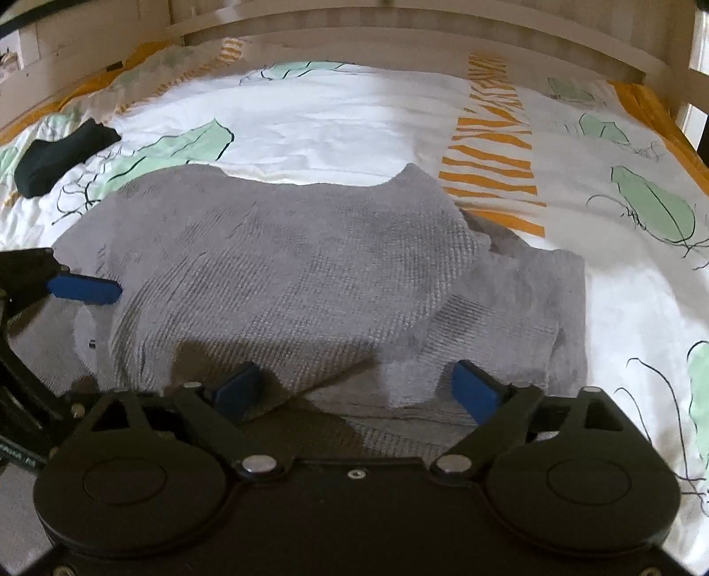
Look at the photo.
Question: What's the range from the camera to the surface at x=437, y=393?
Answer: 13.7 cm

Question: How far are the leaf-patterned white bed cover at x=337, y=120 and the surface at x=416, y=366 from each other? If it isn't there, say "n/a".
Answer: 38.2 cm

